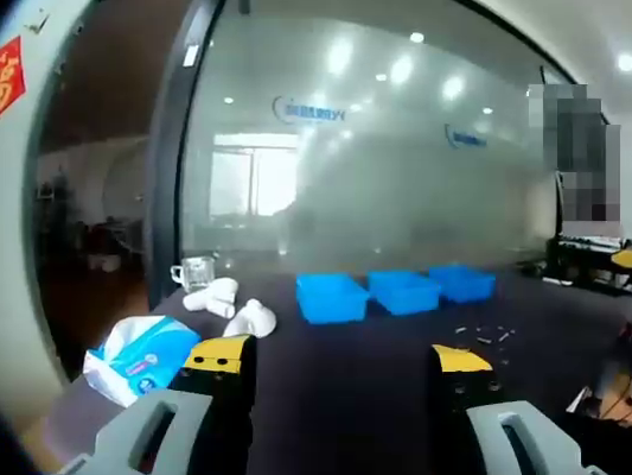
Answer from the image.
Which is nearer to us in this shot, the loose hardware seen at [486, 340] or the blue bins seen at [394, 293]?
the loose hardware
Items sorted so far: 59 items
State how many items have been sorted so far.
59 items have been sorted so far.
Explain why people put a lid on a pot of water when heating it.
A lid traps heat and steam, so the water boils sooner.
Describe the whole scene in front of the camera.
Two gripper arms with yellow parts reach over a dark table in front of a large glass panel. Three blue bins stand in a row on the table, with small loose pieces to the right and a clear mug, white objects and a blue and white package to the left. Ceiling lights and a bright window show in the glass.
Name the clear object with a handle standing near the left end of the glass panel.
It is a clear mug.
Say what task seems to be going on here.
Sorting small items into bins
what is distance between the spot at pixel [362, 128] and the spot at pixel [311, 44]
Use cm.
37.3cm
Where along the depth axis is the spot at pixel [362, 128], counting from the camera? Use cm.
76.1cm
